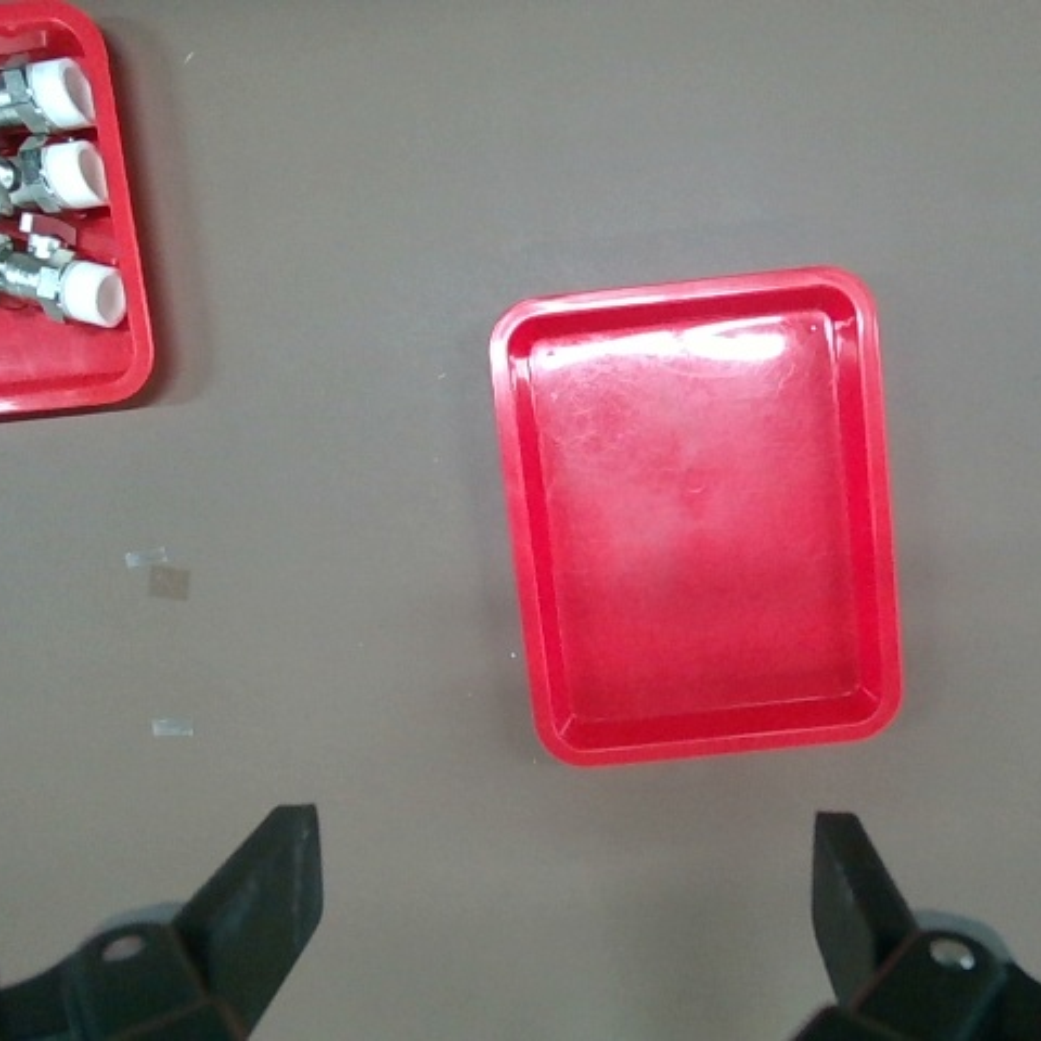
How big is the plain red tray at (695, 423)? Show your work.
Physical size ≈ 32.8 cm
Opposite edges: (678, 284), (724, 750)
Size in the image = sqrt((724 - 678)^2 + (750 - 284)^2) = 468 px
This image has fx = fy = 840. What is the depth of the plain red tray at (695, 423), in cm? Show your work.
Distance = focal length * physical size / size in the image = 840 * 32.8 / 468 = 58.9 cm
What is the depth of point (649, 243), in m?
0.59
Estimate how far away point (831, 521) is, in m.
0.61
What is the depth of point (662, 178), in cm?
58.5
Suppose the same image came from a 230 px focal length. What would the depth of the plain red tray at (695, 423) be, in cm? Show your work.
Distance = focal length * physical size / size in the image = 230 * 32.8 / 468 = 16.1 cm
